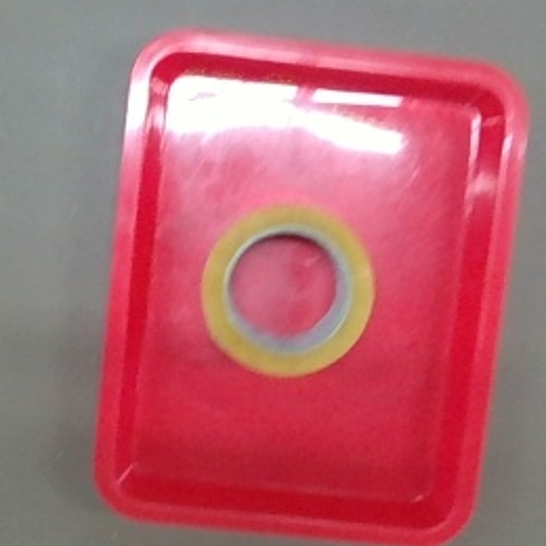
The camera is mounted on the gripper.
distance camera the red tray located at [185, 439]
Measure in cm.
roughly 58.4 cm
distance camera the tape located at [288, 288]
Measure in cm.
roughly 57.4 cm
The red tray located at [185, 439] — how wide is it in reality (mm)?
roughly 266 mm
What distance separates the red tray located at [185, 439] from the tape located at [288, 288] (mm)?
roughly 131 mm
